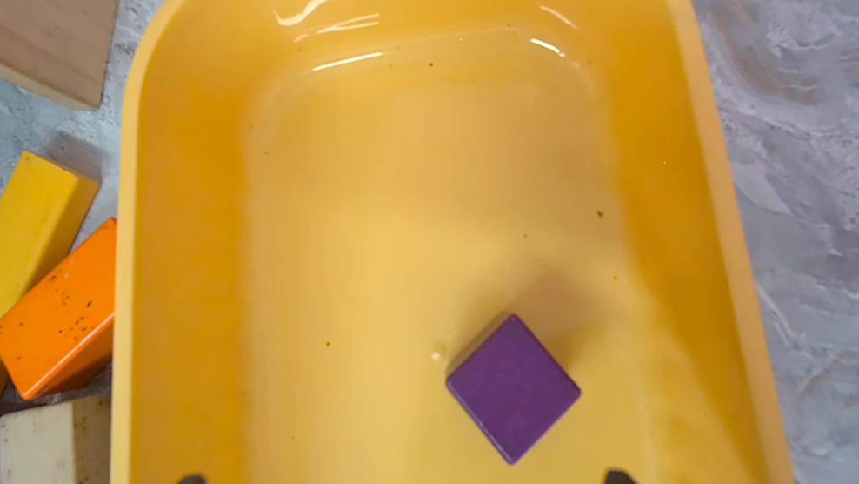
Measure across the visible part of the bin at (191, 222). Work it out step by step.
True span ≈ 16.3 cm
Edges: (114, 389), (751, 273)
Span in pixels = √((751 − 114)² + (389 − 273)²) = 647 px
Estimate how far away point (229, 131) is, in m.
0.216
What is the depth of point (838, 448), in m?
0.184
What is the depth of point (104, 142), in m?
0.251
